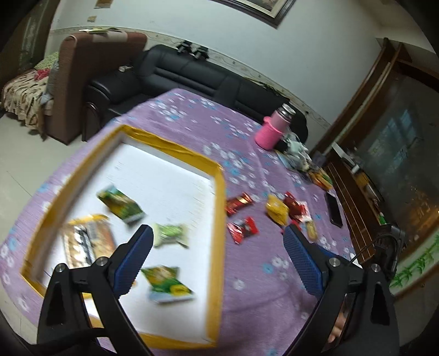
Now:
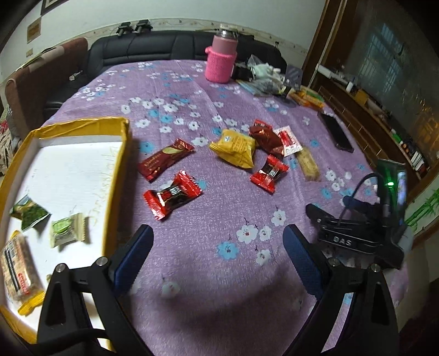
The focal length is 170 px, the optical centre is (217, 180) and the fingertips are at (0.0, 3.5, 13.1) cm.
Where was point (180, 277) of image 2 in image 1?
[244, 278]
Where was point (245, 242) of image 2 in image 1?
[275, 266]
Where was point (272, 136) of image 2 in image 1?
[296, 207]
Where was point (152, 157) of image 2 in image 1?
[231, 200]
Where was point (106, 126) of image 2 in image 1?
[201, 163]
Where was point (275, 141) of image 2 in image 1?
[297, 210]
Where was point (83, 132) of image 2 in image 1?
[178, 156]
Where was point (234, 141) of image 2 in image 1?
[280, 207]
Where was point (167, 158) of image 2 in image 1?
[239, 204]
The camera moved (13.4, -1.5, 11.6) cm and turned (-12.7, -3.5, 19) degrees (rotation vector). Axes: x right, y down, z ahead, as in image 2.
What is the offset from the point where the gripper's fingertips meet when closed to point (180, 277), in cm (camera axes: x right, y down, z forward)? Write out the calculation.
Same point in image 1: (244, 278)
Lens distortion: too large to triangulate
Estimated depth ≈ 14.1 cm
Right of the camera ≈ -3.6 cm
Down from the camera ≈ 9.3 cm
Offset = (right, down, depth) − fingertips = (-3.6, 9.3, 14.1) − (0.0, 3.5, 13.1) = (-3.6, 5.8, 1.0) cm
If I closed now, would that point be between the fingertips? no
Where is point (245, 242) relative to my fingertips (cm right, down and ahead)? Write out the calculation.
Same point in image 1: (275, 266)
Lens distortion: too large to triangulate
Estimated depth ≈ 17.7 cm
Right of the camera ≈ 3.0 cm
Down from the camera ≈ 6.9 cm
Offset = (right, down, depth) − fingertips = (3.0, 6.9, 17.7) − (0.0, 3.5, 13.1) = (3.0, 3.4, 4.6) cm
If I closed now, would that point be between the fingertips? no
